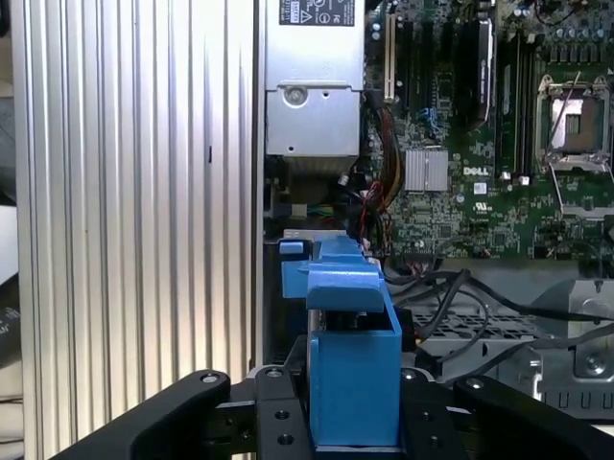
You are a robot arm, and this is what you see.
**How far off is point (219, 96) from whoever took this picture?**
about 41.2 cm

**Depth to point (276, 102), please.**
about 25.0 cm

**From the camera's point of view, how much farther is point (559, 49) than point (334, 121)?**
about 13.8 cm

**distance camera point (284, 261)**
about 26.8 cm

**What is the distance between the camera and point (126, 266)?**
about 41.5 cm

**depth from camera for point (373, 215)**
about 33.5 cm

